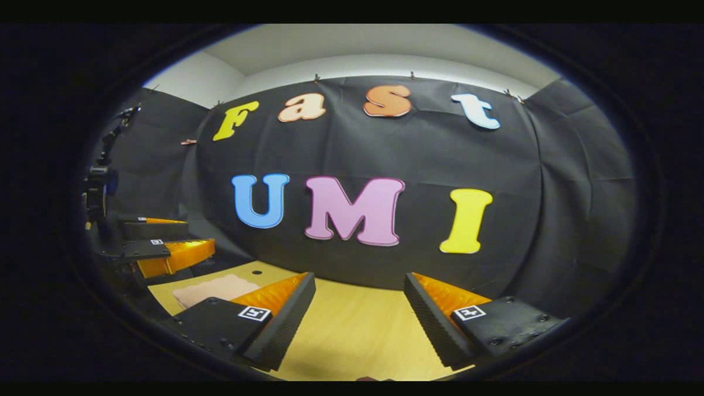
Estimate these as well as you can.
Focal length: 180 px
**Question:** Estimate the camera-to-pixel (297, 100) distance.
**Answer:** approx. 73.2 centimeters

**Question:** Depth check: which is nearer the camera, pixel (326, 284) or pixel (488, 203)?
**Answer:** pixel (488, 203)

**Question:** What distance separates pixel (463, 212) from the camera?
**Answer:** approx. 54.9 centimeters

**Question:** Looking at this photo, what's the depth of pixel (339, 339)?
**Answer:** approx. 35.8 centimeters

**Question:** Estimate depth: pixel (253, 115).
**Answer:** approx. 70.1 centimeters

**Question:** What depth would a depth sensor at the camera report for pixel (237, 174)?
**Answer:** approx. 72.7 centimeters

